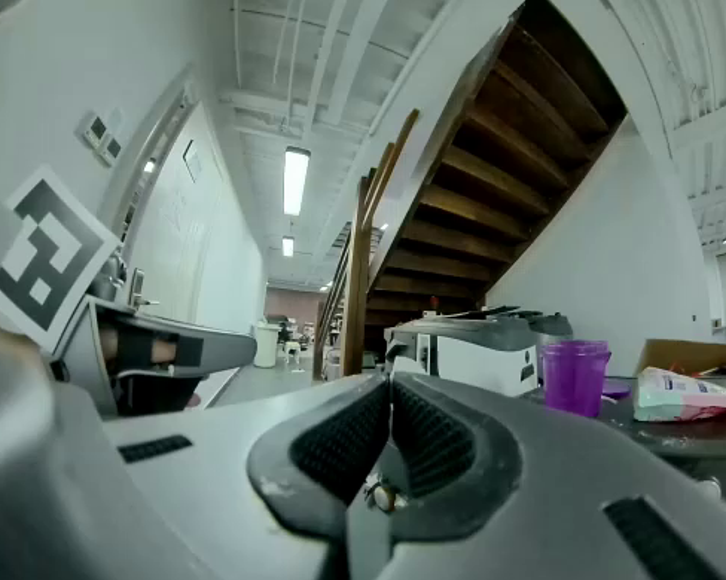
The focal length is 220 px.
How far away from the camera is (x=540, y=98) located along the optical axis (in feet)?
2.573

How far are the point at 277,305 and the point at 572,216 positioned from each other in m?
5.116

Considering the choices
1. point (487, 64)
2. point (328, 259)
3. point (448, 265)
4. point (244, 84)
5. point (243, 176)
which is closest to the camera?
point (487, 64)

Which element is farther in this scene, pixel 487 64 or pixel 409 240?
pixel 409 240

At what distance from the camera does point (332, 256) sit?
4.433 m

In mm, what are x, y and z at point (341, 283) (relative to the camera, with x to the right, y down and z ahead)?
(-240, -73, 2492)

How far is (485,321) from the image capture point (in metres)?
0.806

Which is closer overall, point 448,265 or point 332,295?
point 448,265

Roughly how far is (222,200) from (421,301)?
2.162 meters

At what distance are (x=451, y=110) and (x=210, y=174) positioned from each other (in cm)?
176.2

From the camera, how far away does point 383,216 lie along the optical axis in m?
1.912

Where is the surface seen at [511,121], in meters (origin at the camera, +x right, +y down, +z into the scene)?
(0.862, -1.000, 0.936)

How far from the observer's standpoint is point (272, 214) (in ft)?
10.865

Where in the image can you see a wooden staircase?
(424, 237)

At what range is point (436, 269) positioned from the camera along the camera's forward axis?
1.775m

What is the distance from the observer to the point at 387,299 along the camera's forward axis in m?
2.094

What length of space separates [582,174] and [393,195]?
1.537 metres

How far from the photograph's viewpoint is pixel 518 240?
64.92 inches
